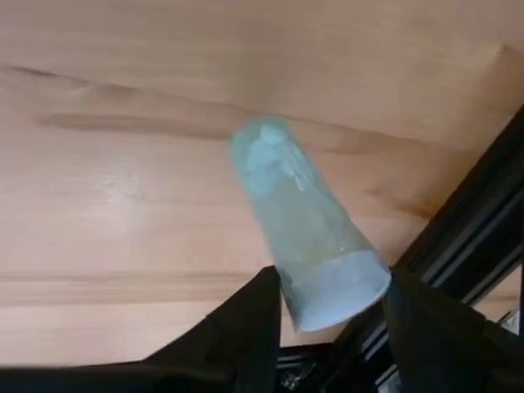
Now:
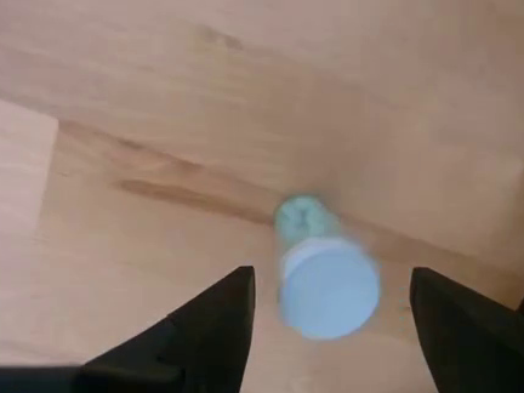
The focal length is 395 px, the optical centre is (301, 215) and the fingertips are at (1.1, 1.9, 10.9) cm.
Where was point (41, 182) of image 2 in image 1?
out of view
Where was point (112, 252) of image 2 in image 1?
[54, 186]
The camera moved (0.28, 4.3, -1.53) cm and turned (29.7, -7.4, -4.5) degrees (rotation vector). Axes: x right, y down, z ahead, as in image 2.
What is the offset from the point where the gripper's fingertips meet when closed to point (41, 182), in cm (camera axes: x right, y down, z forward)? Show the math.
In image 1: out of view, so can't triangulate
Estimated depth ≈ 14.2 cm
Right of the camera ≈ -9.5 cm
Down from the camera ≈ -1.2 cm
From the fingertips = (right, down, depth) - fingertips = (-9.5, -1.2, 14.2) - (1.1, 1.9, 10.9) = (-10.6, -3.1, 3.3) cm
Between the fingers? no
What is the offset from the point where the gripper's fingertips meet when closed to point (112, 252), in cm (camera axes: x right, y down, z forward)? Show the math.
In image 1: (54, 186)
Lens distortion: small
Without the rotation = (54, 186) rotated by (-29.7, 7.4, 4.5) degrees = (98, 379)
Disparity in y = 379 - 252 = 127 px
Pixels from centre = 379 - 215 = 164 px
Depth = (focal length * move down - pixels from centre * move ahead) / disparity = (395 * 4.3 - 164 * (-1.53)) / 127 = (1698.5 - (-250.92)) / 127 = 1949.42 / 127 = 15.3 cm
Right of the camera = (x - centre x) * depth / focal length = (112 - 301) * 15.3 / 395 = -7.3 cm
Down from the camera = (y - centre y) * depth / focal length = (252 - 215) * 15.3 / 395 = 1.4 cm
From the fingertips = (right, down, depth) - fingertips = (-7.3, 1.4, 15.3) - (1.1, 1.9, 10.9) = (-8.4, -0.5, 4.4) cm
Between the fingers? no
